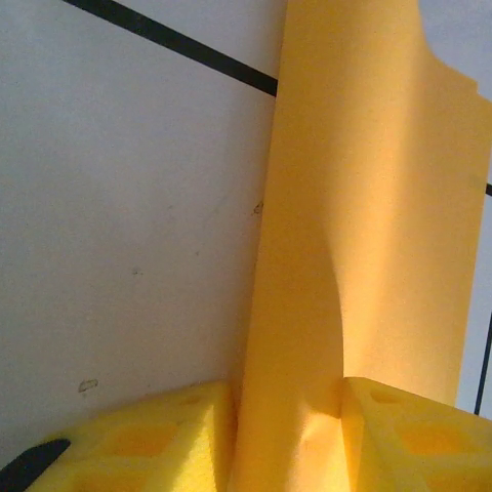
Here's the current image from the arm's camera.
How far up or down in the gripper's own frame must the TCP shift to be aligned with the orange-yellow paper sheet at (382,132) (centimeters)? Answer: The gripper should go 5.5 centimeters up.
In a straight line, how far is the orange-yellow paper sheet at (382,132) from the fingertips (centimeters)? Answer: Distance is 6.4 centimeters.
